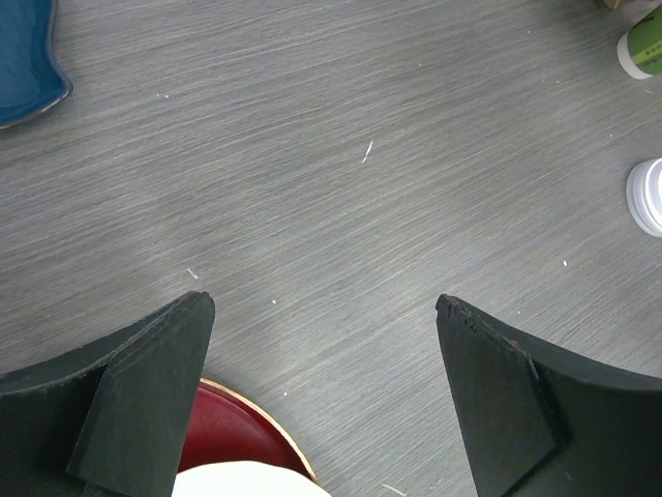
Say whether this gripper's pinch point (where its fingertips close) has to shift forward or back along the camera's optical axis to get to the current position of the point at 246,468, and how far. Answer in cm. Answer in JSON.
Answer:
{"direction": "forward", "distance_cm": 11.7}

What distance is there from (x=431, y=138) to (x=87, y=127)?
296 millimetres

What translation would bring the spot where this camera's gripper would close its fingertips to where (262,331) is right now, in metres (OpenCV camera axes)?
(-0.052, 0.046, 0.173)

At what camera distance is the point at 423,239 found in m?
0.376

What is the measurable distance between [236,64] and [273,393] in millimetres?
275

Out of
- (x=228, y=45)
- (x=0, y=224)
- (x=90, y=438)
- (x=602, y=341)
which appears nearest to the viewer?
(x=90, y=438)

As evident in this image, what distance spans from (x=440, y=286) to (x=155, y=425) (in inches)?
12.17

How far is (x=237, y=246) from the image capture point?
0.326 m

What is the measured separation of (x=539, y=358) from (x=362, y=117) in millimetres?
325

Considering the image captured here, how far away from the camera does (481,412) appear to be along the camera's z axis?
4.20 inches

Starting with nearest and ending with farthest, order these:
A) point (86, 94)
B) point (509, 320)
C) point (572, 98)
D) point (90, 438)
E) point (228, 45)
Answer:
point (90, 438) → point (86, 94) → point (228, 45) → point (509, 320) → point (572, 98)

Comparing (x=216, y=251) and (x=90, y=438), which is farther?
(x=216, y=251)

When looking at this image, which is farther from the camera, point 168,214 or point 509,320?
point 509,320

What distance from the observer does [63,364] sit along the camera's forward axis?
8.1 centimetres

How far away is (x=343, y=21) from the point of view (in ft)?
1.256

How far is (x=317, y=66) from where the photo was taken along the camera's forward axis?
14.49 inches

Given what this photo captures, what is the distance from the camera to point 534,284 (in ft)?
1.332

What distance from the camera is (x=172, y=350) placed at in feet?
0.367

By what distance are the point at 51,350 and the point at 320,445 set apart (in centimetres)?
21.0

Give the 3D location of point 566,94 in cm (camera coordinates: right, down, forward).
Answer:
(26.5, -17.6, 45.5)

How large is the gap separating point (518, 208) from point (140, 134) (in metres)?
0.358

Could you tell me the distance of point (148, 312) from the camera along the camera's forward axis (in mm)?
300

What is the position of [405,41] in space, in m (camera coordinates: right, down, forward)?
(0.073, -0.207, 0.400)

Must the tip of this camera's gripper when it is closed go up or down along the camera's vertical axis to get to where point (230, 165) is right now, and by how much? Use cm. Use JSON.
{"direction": "up", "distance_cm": 8.8}

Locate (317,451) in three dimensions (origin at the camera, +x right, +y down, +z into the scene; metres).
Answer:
(-0.012, 0.160, 0.323)

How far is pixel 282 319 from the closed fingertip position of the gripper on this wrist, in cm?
18.7
